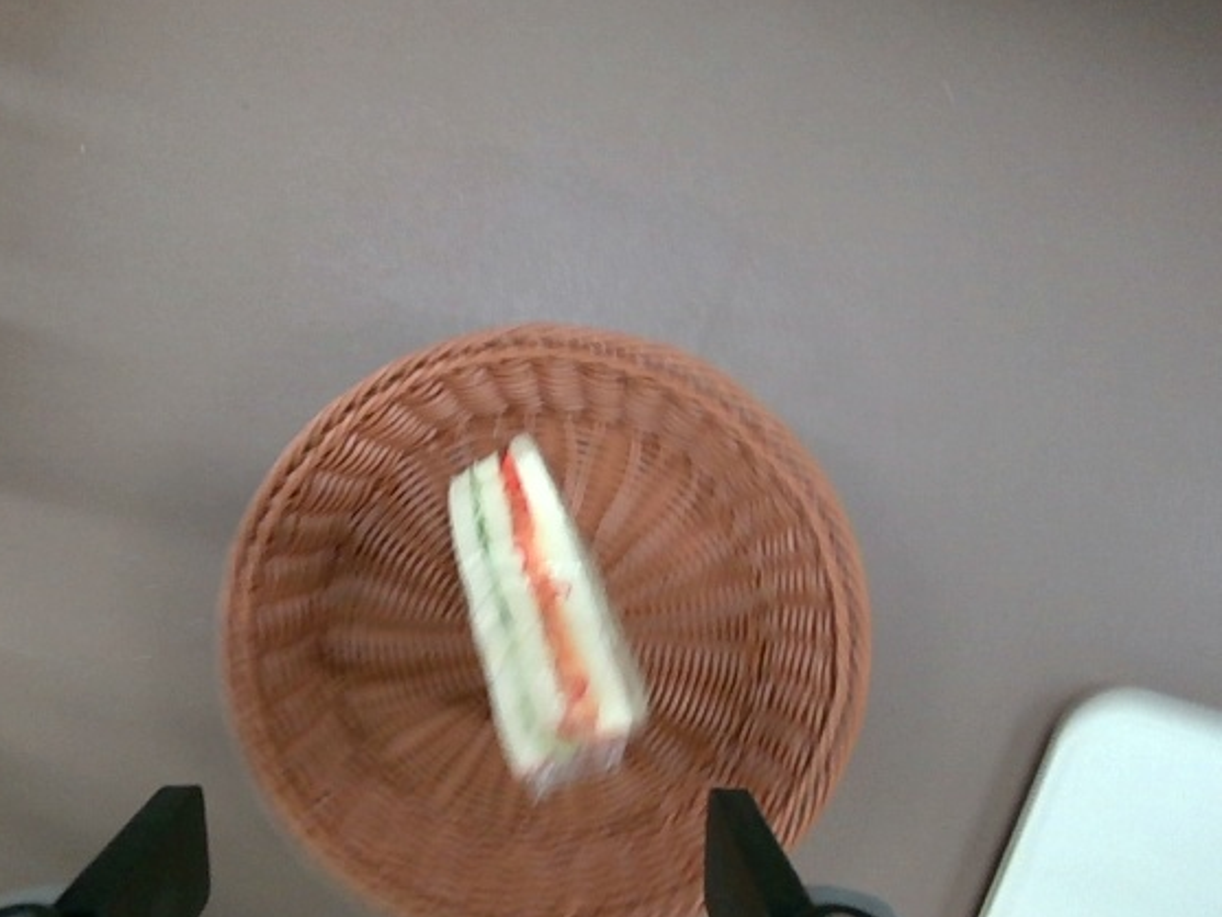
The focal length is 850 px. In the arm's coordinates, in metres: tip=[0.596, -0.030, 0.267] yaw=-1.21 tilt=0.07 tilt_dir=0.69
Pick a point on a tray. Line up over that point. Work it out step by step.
Tray: pixel (1111, 867)
Where the gripper would land: (503, 614)
Gap right in the image ≈ 0.315 m
Gap up in the image ≈ -0.156 m
Image right, in the arm's axes = (cos(yaw), sin(yaw)) = (cos(-1.21), sin(-1.21)) = (0.353, -0.936)
Image up, in the arm's axes = (-sin(yaw), cos(yaw)) = (0.936, 0.353)
Move = gap right · image right + gap up · image up = 0.315 · (0.353, -0.936) + (-0.156) · (0.936, 0.353) = (-0.035, -0.350) m
Goal = tip + move = (0.596, -0.030) + (-0.035, -0.350) = (0.561, -0.380) m
Distance to move = √((-0.035)² + (-0.350)²) = 0.352 m
Already lined up (within 0.02 m)? 0.352 ≥ 0.02, so no
